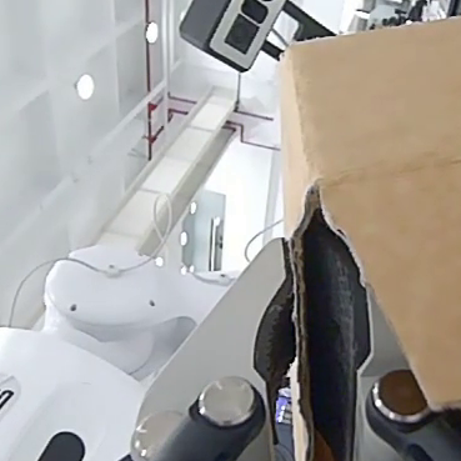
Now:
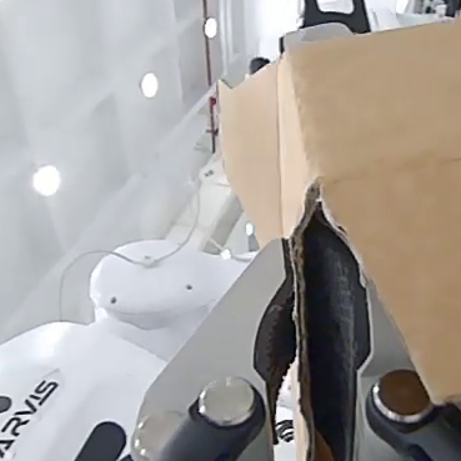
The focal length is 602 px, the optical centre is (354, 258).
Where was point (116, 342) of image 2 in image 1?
[71, 351]
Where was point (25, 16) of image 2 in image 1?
out of view
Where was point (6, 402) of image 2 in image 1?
out of view
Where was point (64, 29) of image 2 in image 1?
out of view
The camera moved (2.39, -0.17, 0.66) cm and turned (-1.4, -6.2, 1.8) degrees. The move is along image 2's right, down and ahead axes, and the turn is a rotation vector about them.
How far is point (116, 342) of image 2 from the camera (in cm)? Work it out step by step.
In image 1: (71, 351)
Lens distortion: small
With the camera's turn undone = (71, 351) rotated by (1.4, 6.2, -1.8) degrees = (150, 340)
Disparity in x = 150 - 116 = 34 px
Pixels from centre = 150 - 354 = -204 px
Depth = (focal length × move right - pixels from centre × move ahead) / disparity = (602 × 2.39 - (-204) × 0.66) / 34 = (1438.78 - (-134.64)) / 34 = 1573.42 / 34 = 46.3 cm
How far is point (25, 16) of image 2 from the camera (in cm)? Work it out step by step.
In image 1: out of view, so can't triangulate
Depth by eye ≈ 413.7 cm
